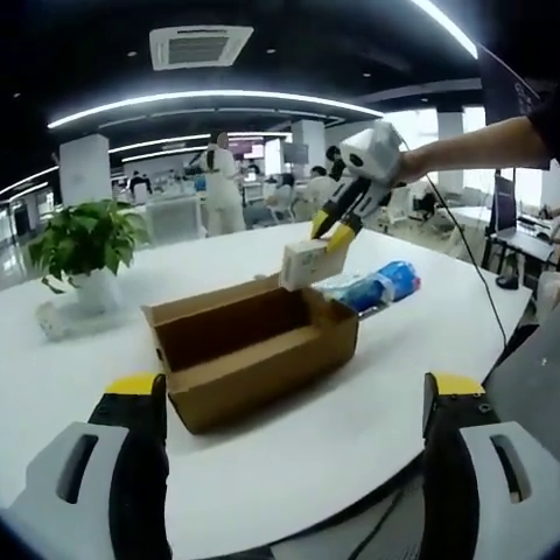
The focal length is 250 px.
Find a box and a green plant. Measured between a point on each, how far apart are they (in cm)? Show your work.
Box: at (309, 263), depth ≈ 33.8 cm
Green plant: at (99, 244), depth ≈ 44.3 cm
Offset in the image plane ≈ 47.0 cm
Depth offset = 44.3 - 33.8 = 10.5 cm
Distance = √(offset in the image plane² + depth offset²) = √(47.0² + 10.5²) = 48.2 cm
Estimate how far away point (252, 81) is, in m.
3.464
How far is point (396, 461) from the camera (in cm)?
21.1
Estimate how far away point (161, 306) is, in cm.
48.0
